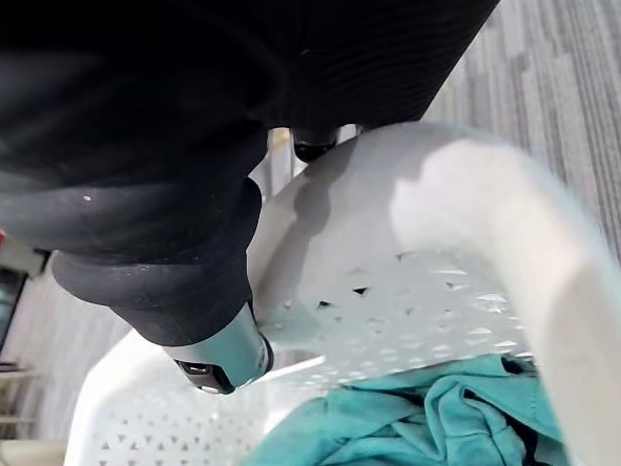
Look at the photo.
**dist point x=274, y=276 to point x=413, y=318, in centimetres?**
7 centimetres

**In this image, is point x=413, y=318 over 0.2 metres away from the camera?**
no

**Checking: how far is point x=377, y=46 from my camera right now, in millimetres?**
64 millimetres

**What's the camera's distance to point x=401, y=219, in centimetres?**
9 centimetres

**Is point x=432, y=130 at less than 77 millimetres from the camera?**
no

